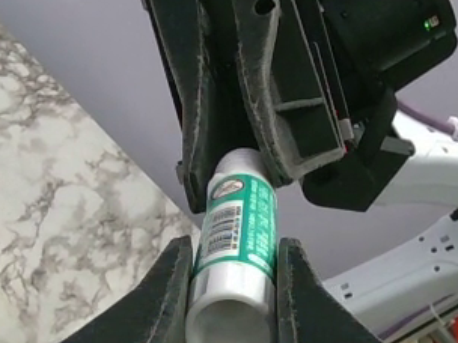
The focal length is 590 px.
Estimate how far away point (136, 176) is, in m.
0.819
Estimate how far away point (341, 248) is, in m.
0.907
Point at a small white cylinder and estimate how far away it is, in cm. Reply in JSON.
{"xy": [232, 283], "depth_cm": 10.9}
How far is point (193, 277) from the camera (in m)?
0.119
